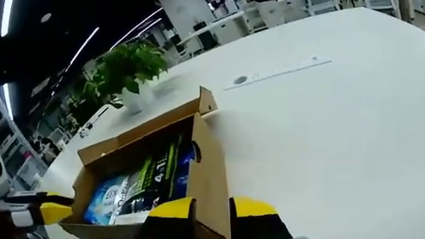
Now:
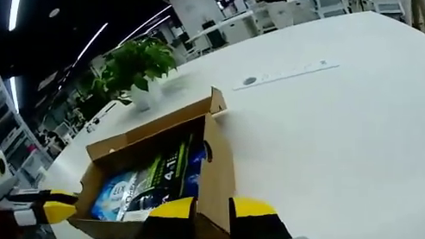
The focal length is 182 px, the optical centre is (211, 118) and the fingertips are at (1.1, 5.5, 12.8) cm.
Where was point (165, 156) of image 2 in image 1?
[156, 158]
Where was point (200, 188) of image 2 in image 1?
[188, 190]
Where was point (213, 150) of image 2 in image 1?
[202, 150]
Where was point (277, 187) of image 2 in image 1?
[270, 186]
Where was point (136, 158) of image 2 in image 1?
[127, 161]
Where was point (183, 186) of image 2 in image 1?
[173, 188]
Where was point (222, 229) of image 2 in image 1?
[214, 231]
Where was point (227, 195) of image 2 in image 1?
[221, 196]
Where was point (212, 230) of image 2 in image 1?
[204, 232]
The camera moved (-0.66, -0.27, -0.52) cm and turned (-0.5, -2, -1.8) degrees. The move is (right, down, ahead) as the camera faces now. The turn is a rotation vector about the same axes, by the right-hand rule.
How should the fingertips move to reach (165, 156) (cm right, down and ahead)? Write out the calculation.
Same point in image 1: (156, 158)
Lens distortion: small
With the camera's turn undone = (156, 158) rotated by (0.5, 2, 1.8) degrees = (162, 154)
Shift in x = 162 - 165 = -3 px, too small to triangulate
Depth: about 27.6 cm
Right of the camera: about -7.1 cm
Down from the camera: about 6.0 cm
From the fingertips = (right, down, depth) - fingertips = (-7.1, 6.0, 27.6) - (1.1, 5.5, 12.8) = (-8.2, 0.5, 14.8) cm
Would closing now pinch that exact spot? no
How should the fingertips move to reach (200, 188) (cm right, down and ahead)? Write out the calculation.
Same point in image 1: (188, 190)
Lens distortion: small
With the camera's turn undone = (188, 190) rotated by (0.5, 2, 1.8) degrees = (192, 187)
Shift in x = 192 - 200 = -8 px, too small to triangulate
Depth: about 15.1 cm
Right of the camera: about -0.9 cm
Down from the camera: about 6.2 cm
From the fingertips = (right, down, depth) - fingertips = (-0.9, 6.2, 15.1) - (1.1, 5.5, 12.8) = (-2.0, 0.7, 2.3) cm
Would closing now pinch that exact spot? no
